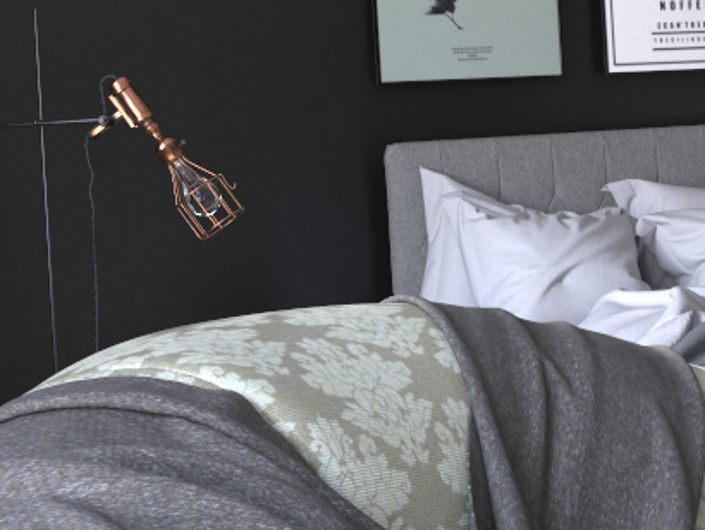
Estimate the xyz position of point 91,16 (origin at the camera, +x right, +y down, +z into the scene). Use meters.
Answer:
(-0.92, -0.88, 5.43)

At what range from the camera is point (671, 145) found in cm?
601

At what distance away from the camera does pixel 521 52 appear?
5.90 m

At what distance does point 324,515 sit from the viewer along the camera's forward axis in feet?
3.78

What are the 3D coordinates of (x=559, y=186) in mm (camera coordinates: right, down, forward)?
(802, -302, 5856)

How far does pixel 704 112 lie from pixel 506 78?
36.9 inches

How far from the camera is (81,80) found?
5433 mm

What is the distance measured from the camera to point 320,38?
18.7 ft

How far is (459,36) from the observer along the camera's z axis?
582 cm

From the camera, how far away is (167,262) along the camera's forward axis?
557 cm

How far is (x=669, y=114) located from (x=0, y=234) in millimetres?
2689

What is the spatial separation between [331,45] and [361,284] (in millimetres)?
910

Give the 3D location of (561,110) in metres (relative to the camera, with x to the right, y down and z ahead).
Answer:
(0.83, -0.61, 6.03)

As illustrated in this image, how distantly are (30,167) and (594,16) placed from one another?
2.29 meters

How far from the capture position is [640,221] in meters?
5.62

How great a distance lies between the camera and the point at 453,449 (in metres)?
1.44

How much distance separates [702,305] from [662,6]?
2.00 m
